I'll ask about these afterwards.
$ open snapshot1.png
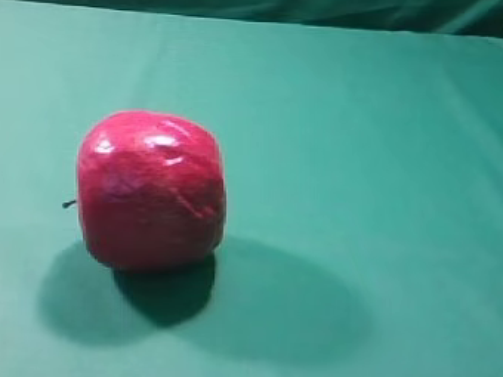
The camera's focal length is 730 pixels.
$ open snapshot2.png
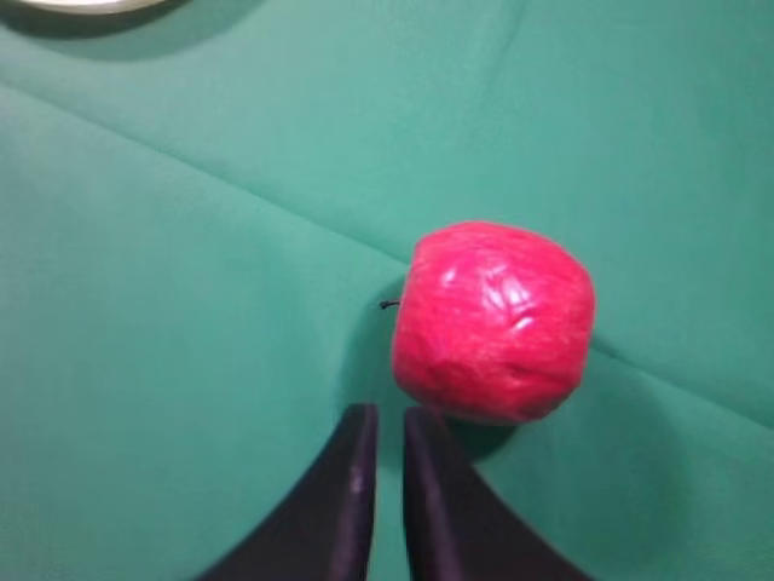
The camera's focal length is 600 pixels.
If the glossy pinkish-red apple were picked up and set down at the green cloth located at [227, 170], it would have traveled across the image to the left.
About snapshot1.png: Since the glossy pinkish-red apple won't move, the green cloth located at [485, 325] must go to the left in the image to meet it.
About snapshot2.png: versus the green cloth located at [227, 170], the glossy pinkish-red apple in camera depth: closer
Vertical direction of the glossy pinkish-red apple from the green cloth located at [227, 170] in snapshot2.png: down
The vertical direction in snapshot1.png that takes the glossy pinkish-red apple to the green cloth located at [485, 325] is down.
